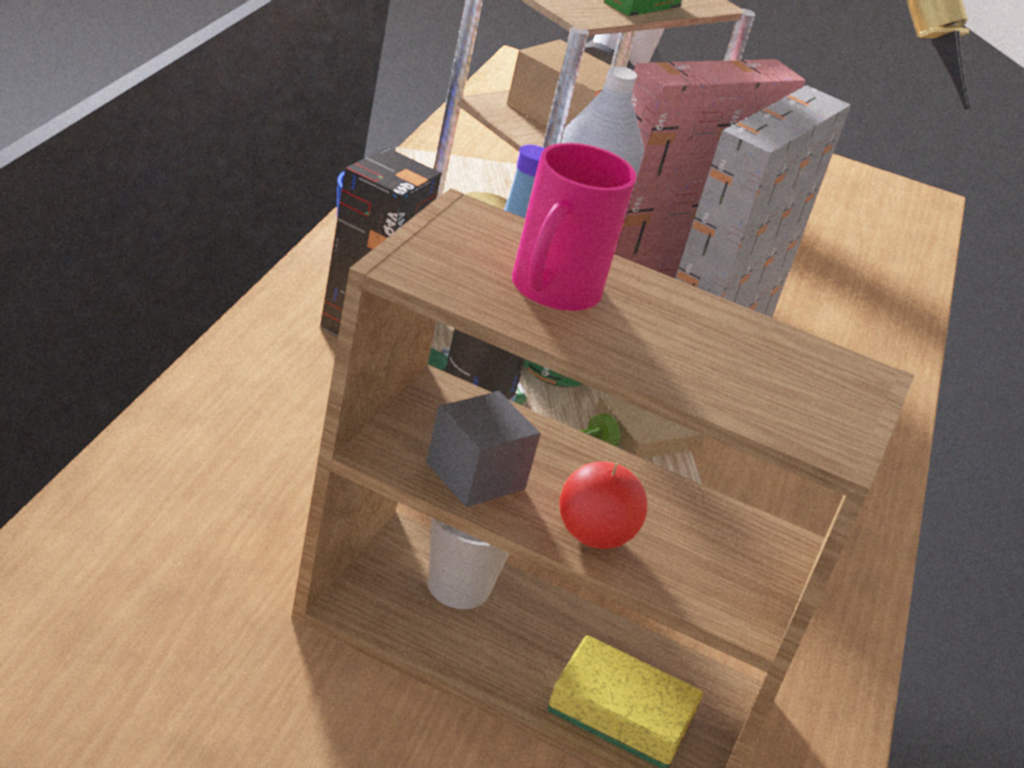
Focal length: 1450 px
Is distance camera to the cube at pixel (482, 448) smaller than 0.7 m? -> no
How far does the camera sit from the point at (653, 454)? -> 1.49 m
Depth to the sponge at pixel (625, 702), please. -> 1.15 m
How far does the camera sit from the mug at pixel (572, 226)? -> 0.99 m
Of the point at (719, 316) and the box at pixel (761, 199), is the latter farther from the camera? -> yes
Could you work out the distance between the point at (133, 371) and the cube at pixel (482, 448)? -> 0.96 m
between the point at (133, 371) and the point at (717, 123) which is further from camera -> the point at (133, 371)
